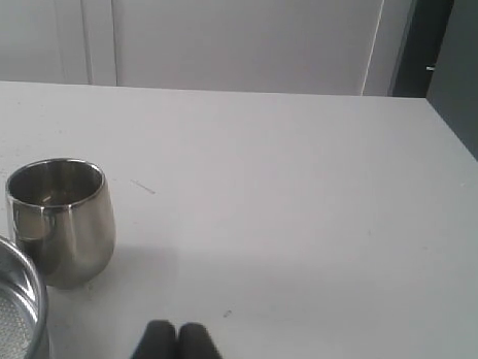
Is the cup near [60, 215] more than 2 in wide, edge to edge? yep
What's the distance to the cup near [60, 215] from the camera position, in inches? 13.4 in
